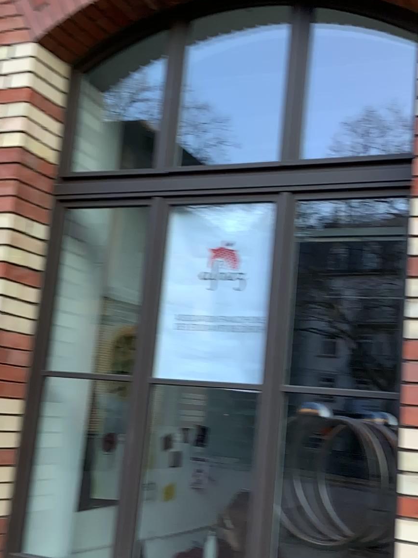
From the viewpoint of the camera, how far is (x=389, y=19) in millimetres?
3093

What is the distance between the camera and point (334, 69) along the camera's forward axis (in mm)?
4379

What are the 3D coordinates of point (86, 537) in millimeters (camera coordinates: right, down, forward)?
(-633, 1340, 4044)

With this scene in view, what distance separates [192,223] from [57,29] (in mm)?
1086

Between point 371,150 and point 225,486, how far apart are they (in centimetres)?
208

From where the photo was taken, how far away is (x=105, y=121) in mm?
4661

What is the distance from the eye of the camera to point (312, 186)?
3.02 metres

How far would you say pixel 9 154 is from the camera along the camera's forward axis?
3.42m

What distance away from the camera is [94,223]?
4.26 metres

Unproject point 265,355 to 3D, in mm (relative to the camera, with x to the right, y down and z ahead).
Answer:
(218, 292, 2974)

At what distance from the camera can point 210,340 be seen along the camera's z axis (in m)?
3.19

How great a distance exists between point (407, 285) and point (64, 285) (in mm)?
1919

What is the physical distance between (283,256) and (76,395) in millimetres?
1521

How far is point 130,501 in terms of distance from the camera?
3082 mm

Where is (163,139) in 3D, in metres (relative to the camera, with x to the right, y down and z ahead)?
(-0.23, -0.71, 3.96)

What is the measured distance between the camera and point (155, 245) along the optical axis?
131 inches
